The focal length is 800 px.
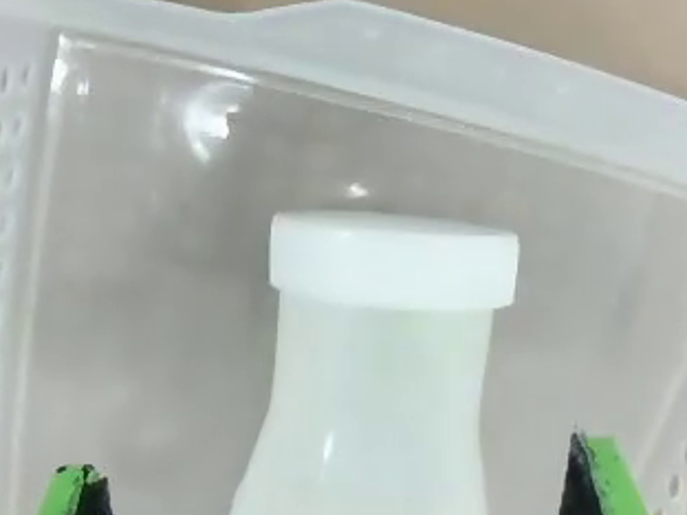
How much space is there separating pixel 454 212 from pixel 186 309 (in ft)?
0.23

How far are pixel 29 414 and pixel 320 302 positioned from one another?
115 mm

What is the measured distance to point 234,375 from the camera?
8.07 inches

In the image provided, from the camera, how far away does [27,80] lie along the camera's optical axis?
16.3 centimetres

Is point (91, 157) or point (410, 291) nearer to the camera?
point (410, 291)

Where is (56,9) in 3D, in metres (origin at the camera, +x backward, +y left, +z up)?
(-0.105, 0.041, 0.035)

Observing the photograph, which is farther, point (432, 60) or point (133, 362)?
point (133, 362)

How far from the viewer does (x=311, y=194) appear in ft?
0.63

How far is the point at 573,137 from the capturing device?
117 mm

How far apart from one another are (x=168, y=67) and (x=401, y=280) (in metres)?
0.08

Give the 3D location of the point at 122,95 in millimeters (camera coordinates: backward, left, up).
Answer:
(-179, 51, 38)

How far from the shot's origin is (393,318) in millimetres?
128

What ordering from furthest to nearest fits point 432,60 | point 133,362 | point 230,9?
point 133,362
point 230,9
point 432,60

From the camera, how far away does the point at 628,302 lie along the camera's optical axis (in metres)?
0.21

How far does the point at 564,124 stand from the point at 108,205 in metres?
0.12

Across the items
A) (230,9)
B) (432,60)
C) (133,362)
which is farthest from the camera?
(133,362)

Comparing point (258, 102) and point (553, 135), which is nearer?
point (553, 135)

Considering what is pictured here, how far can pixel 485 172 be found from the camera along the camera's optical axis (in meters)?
0.19

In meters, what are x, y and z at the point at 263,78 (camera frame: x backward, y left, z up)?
(-0.180, 0.018, 0.041)

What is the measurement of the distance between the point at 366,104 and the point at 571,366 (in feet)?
0.30

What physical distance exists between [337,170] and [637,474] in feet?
0.42

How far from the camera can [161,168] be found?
0.609ft

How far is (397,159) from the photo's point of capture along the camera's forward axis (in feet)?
0.62
